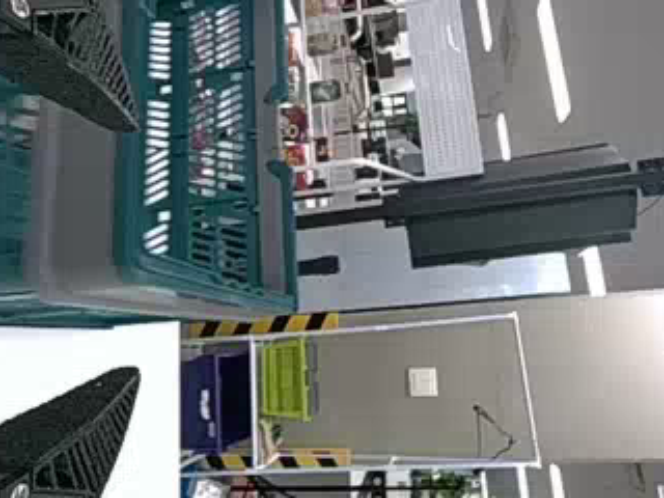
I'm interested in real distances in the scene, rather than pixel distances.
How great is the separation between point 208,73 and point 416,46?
1307 mm

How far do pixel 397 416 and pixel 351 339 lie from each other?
1.319ft

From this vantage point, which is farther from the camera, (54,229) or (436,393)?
(436,393)

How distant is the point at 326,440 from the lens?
82.84 inches

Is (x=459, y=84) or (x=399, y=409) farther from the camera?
(x=399, y=409)

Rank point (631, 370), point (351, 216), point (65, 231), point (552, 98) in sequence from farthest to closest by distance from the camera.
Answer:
point (552, 98)
point (631, 370)
point (351, 216)
point (65, 231)

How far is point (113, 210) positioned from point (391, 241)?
6.842 ft

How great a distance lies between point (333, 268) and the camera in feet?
5.73

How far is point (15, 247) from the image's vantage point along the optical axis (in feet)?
0.77

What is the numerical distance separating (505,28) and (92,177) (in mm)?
6494

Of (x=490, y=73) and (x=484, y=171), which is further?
(x=490, y=73)

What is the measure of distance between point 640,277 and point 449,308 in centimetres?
165.5

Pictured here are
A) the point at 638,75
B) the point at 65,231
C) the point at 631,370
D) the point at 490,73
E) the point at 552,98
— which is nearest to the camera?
the point at 65,231

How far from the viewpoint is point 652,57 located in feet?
9.30

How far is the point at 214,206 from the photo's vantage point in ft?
1.76

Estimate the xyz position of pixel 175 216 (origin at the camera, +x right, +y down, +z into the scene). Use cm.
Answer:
(-18.9, -3.9, 53.8)

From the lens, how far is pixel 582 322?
2.00 metres

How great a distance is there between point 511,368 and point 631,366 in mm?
484

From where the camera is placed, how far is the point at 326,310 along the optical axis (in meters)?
2.27

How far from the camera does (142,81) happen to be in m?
0.24

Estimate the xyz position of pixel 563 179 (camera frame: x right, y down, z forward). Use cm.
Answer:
(71.7, -21.6, 141.2)

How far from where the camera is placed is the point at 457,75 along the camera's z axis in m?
1.61

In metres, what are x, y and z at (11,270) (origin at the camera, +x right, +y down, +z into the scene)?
(-0.163, 0.011, 0.223)
